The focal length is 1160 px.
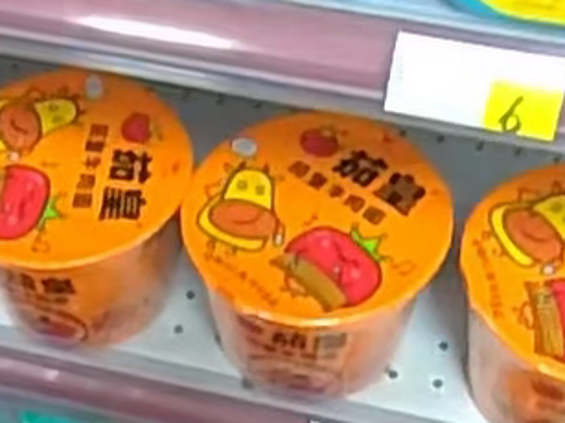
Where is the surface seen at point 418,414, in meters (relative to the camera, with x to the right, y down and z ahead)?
(0.073, 0.110, 0.630)

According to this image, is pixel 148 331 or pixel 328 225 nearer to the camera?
pixel 328 225

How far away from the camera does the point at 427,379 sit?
0.648 meters

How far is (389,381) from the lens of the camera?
647 millimetres

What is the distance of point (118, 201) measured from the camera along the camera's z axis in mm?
591

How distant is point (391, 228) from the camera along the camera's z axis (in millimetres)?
581

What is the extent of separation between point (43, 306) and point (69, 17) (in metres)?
0.155

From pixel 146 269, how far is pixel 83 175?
67mm

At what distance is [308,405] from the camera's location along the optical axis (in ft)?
2.074

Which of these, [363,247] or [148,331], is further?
[148,331]

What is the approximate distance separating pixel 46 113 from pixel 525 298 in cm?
27.0

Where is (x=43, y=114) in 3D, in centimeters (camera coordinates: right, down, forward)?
(-13.0, -5.3, 62.4)

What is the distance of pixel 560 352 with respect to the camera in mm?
539

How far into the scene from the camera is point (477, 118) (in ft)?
1.364

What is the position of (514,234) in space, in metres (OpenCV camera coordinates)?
(0.115, 0.011, 0.580)

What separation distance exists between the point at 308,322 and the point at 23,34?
0.675ft

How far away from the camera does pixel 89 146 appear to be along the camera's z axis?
0.612 m

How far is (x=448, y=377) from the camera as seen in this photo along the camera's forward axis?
0.648m

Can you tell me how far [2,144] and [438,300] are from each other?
25.9 cm

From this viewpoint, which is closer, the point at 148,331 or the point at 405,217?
the point at 405,217

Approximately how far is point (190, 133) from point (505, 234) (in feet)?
0.566
